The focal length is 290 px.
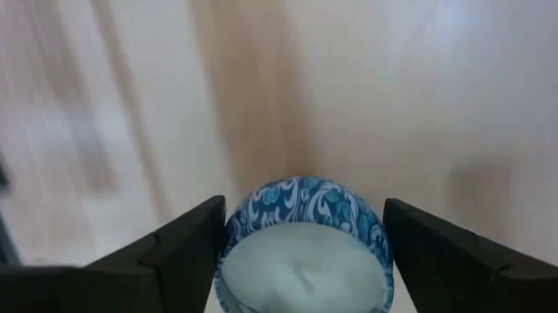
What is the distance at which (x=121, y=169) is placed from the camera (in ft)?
0.442

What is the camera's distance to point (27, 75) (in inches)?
5.20

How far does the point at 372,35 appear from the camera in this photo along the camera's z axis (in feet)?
0.348

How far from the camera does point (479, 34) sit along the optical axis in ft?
0.329

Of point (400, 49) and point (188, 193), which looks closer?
point (400, 49)

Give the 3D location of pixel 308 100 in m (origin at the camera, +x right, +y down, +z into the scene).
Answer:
(0.012, -0.022, 0.114)

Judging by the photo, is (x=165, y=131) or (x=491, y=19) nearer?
(x=491, y=19)

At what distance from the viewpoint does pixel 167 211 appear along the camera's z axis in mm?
136

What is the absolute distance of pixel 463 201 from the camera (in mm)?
113

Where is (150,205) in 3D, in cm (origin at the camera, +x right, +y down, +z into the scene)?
(-6.0, 2.3, 13.6)

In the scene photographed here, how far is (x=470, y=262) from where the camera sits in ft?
0.213

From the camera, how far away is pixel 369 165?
116 millimetres

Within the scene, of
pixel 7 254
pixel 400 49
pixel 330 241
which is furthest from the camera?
pixel 7 254

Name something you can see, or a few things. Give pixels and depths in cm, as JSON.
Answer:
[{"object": "blue-and-white patterned candle cup", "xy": [300, 222], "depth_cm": 8.2}]

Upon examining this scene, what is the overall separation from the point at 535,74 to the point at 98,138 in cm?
17.5

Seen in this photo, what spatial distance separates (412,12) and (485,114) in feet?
0.148

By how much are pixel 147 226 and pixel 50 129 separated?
6.4 cm

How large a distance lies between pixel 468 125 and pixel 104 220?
165 millimetres
